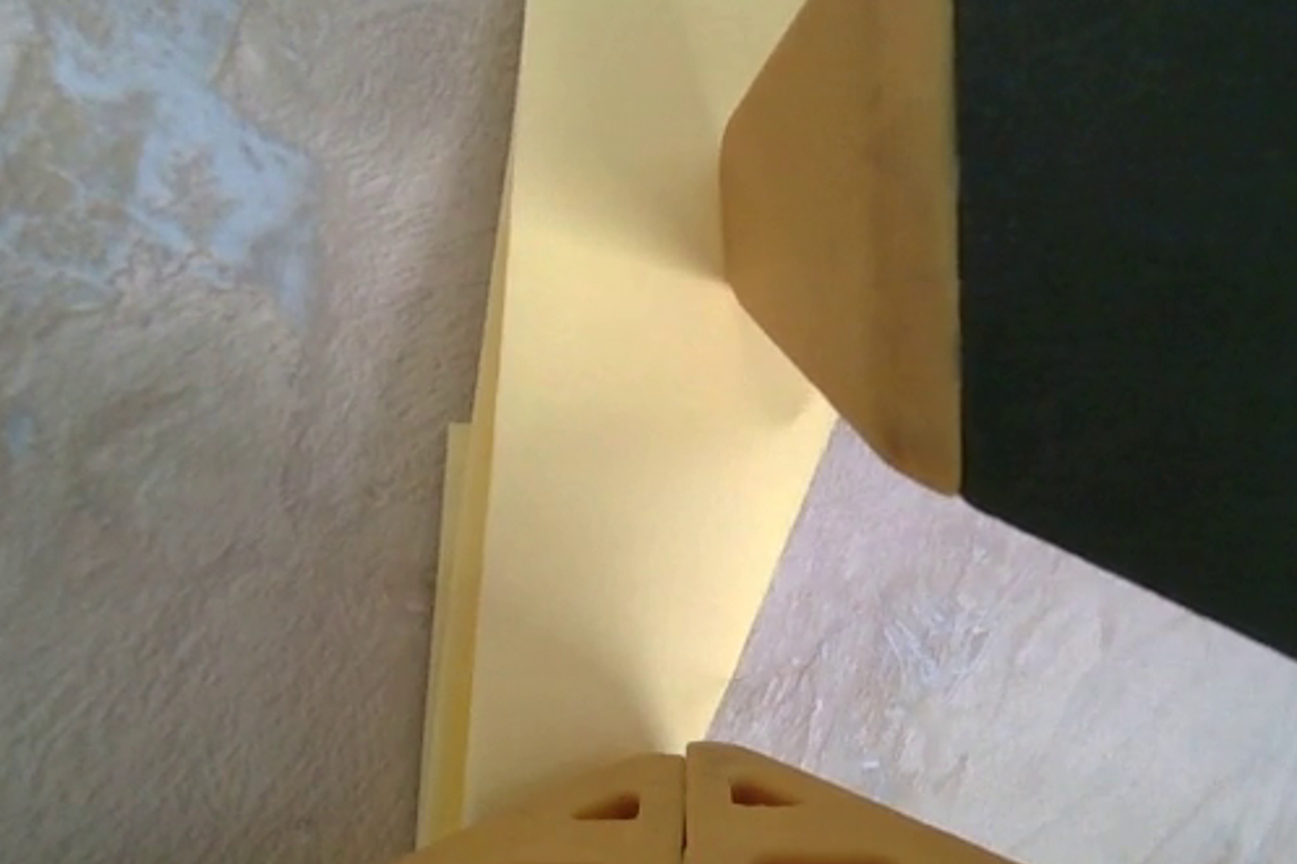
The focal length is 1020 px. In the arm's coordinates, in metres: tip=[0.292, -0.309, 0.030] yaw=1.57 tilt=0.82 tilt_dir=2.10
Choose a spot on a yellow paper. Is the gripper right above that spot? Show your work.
Yellow paper: at (661, 439)
Where the gripper would land: (610, 759)
Offset right in the image ≈ 0.006 m
Offset up in the image ≈ 0.031 m
Image right, in the arm's axes = (cos(yaw), sin(yaw)) = (cos(1.57), sin(1.57)) = (0.001, 1.000)
Image up, in the arm's axes = (-sin(yaw), cos(yaw)) = (-1.000, 0.001)
Move = offset right × image right + offset up × image up = 0.006 × (0.001, 1.000) + 0.031 × (-1.000, 0.001) = (-0.031, 0.006) m
New position = tip + move = (0.292, -0.309) + (-0.031, 0.006) = (0.261, -0.303) m
Length of the move = √((-0.031)² + 0.006²) = 0.032 m
Lined up (within 0.02 m)? 0.032 ≥ 0.02, so no
